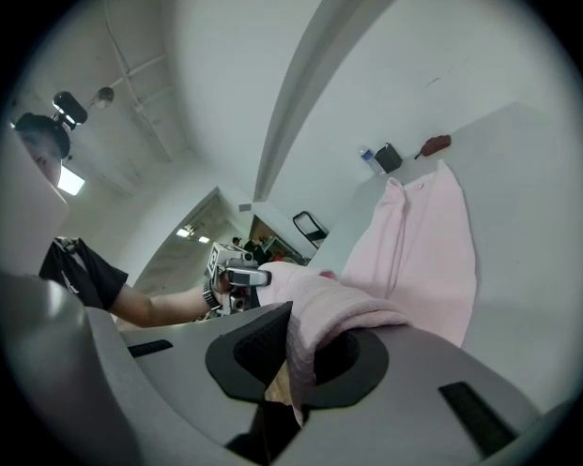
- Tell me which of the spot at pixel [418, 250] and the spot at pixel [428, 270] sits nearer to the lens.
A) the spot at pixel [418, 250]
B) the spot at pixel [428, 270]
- B) the spot at pixel [428, 270]
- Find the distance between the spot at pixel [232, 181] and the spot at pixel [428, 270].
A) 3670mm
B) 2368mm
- B) 2368mm
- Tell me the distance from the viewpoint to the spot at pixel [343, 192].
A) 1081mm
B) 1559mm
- A) 1081mm
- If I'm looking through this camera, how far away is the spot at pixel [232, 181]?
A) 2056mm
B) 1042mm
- A) 2056mm
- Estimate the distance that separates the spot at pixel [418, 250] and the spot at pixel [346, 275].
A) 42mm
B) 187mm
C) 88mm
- B) 187mm
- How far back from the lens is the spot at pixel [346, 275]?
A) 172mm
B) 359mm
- B) 359mm
